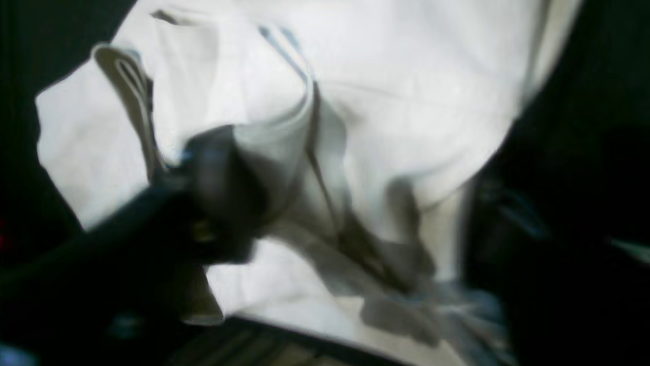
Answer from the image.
Estimate depth: pixel [603, 79]. Tell me briefly. -> Around 6.7 cm.
Is the camera more than 11 cm away from pixel [633, 15]? -> no
Distance between pixel [633, 15] and pixel [603, 79] please
Tell me briefly. -> roughly 1.5 cm
Give the depth of pixel [551, 9] relative to the camera. Tell me briefly. -> Roughly 6.9 cm.
